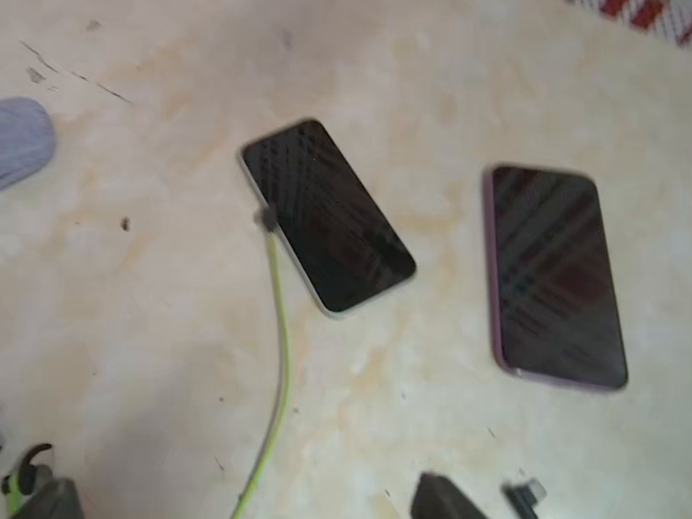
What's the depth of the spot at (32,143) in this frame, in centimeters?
29.7 centimeters

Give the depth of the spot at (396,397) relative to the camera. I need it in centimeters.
28.5 centimeters

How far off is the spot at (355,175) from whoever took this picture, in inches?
14.0 inches

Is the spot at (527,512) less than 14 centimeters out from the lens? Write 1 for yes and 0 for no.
0

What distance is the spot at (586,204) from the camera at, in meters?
0.359 meters

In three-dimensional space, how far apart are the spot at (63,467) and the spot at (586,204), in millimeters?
374 millimeters

